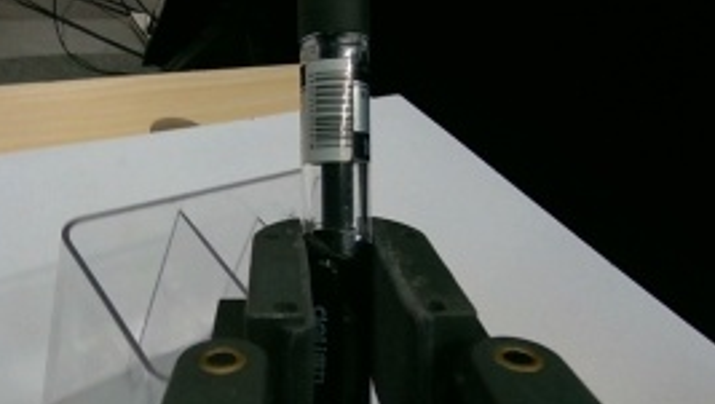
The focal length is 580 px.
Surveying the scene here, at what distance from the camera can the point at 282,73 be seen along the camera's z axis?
58.0 cm

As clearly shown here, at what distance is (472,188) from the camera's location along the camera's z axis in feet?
1.669

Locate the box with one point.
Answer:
(121, 295)

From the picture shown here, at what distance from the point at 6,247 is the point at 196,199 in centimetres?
13.6

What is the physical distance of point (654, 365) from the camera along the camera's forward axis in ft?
1.375

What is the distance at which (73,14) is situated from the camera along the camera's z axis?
1.788m

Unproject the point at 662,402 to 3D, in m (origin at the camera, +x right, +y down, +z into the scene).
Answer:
(0.193, 0.129, 0.390)

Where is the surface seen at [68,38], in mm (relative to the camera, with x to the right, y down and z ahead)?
(-874, -497, 1686)

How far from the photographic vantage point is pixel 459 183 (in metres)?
0.507

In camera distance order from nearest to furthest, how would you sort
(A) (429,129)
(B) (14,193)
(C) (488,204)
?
(B) (14,193), (C) (488,204), (A) (429,129)

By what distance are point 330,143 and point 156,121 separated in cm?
38.0

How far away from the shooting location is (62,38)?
5.513 ft

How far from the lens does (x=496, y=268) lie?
1.412 feet

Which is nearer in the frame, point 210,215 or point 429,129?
point 210,215

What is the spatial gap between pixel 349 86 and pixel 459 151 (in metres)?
0.476

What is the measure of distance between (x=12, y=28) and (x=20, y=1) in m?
0.189

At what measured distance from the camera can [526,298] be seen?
41.6cm

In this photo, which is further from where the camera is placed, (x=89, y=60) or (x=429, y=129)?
(x=89, y=60)
